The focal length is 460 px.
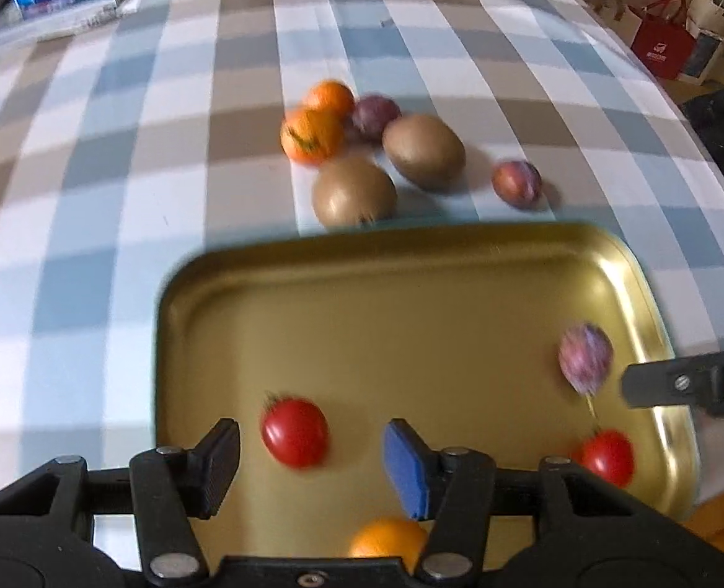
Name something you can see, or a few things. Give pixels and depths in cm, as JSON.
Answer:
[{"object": "tomato", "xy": [295, 432], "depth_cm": 21.4}, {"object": "orange", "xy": [386, 537], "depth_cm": 19.2}, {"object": "gold tray", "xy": [408, 264], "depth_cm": 29.2}]

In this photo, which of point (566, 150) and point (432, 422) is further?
point (566, 150)

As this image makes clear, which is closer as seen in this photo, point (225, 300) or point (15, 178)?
point (225, 300)

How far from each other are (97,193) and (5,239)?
0.292 ft

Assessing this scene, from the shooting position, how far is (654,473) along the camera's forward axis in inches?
9.52

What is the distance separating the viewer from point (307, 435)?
216 mm

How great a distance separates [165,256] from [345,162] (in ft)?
0.438

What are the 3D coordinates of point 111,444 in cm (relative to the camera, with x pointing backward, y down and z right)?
(-22.9, 8.6, -14.4)

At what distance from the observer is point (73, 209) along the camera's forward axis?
0.304 meters

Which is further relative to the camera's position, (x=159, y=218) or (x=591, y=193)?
(x=591, y=193)

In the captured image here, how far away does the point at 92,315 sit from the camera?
265 millimetres

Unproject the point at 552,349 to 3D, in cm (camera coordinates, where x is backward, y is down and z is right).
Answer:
(-27.7, 3.3, 12.3)

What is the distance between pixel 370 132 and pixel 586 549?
31.6 centimetres

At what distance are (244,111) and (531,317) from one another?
0.902 ft

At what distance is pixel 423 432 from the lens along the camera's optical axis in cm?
24.8

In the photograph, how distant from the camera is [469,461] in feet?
0.320

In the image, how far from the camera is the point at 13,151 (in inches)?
13.16

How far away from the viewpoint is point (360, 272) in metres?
0.288
